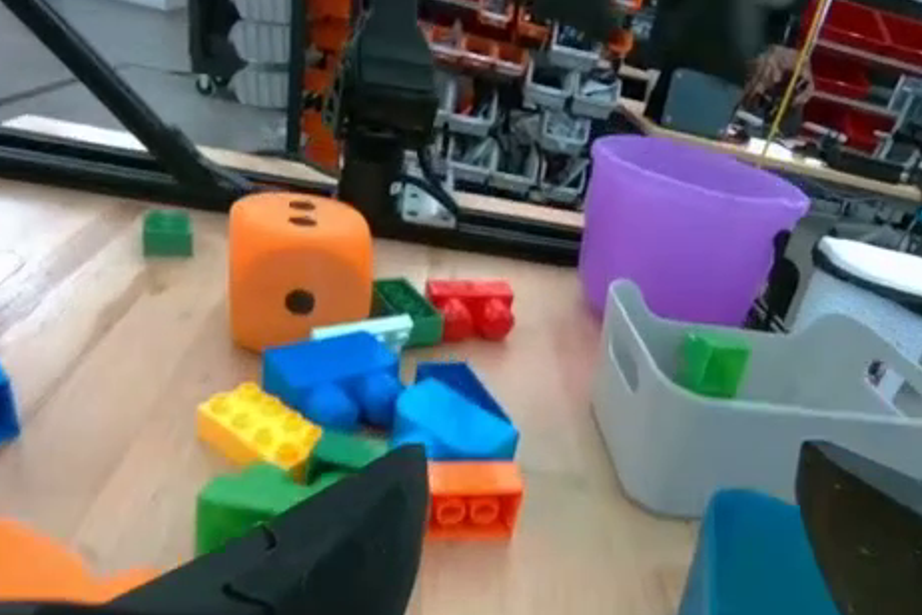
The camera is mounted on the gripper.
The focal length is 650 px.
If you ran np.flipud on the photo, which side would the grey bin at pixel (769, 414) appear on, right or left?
Right.
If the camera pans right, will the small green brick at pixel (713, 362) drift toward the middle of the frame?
Yes.
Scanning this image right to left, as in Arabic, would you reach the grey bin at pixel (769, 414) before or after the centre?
Before.
